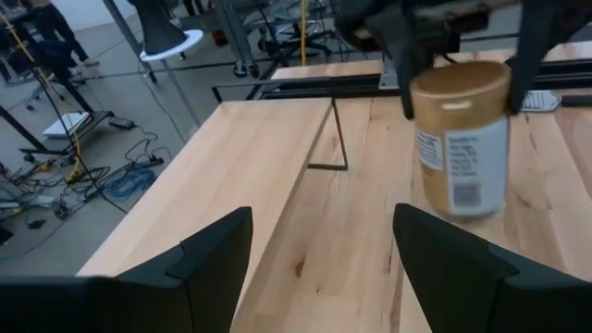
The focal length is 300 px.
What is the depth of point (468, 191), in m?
0.204
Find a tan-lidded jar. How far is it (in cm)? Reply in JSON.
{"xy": [459, 92], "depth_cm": 17.4}
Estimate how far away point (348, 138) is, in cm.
59.5
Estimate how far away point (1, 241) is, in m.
1.880
